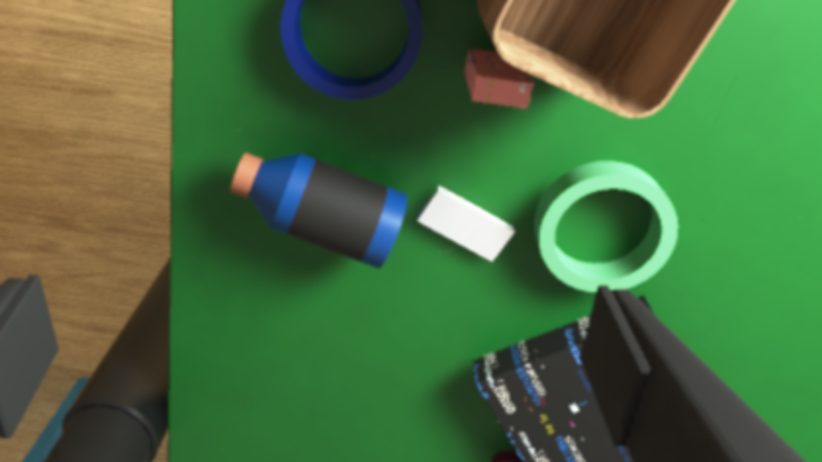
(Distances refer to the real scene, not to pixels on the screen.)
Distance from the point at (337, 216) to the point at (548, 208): 6.0 in
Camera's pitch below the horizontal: 62°
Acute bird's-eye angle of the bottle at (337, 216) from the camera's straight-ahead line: 68°
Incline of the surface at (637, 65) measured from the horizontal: 90°
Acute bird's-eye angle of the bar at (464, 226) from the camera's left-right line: 31°
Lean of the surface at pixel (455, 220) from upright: 90°
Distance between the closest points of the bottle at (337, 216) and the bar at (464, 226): 0.7 in
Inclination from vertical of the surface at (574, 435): 90°
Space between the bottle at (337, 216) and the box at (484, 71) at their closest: 3.7 in
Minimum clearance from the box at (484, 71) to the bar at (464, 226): 3.6 in
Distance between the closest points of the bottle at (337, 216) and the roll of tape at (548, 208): 3.9 in
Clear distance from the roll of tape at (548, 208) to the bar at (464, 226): 0.7 in
